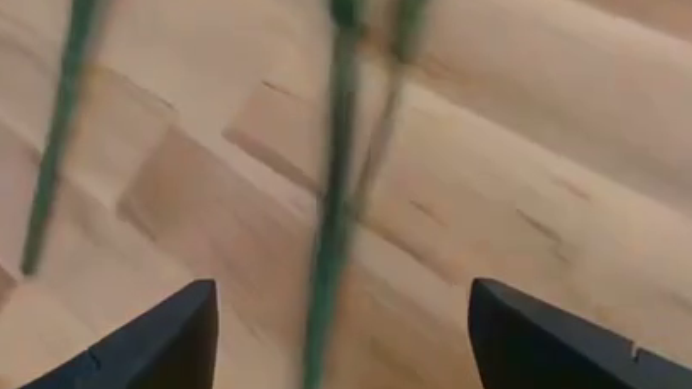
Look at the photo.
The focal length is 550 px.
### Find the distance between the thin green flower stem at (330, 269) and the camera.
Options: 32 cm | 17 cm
17 cm

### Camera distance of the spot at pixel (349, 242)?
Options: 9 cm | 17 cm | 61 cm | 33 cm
17 cm

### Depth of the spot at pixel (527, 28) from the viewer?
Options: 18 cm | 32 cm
18 cm

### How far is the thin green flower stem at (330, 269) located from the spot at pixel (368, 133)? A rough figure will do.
5 cm

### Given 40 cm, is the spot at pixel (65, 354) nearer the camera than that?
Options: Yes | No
Yes

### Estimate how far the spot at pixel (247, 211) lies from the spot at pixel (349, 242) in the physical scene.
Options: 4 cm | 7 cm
4 cm

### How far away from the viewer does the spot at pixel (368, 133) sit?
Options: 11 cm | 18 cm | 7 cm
18 cm

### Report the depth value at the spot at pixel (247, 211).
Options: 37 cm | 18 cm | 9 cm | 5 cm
18 cm

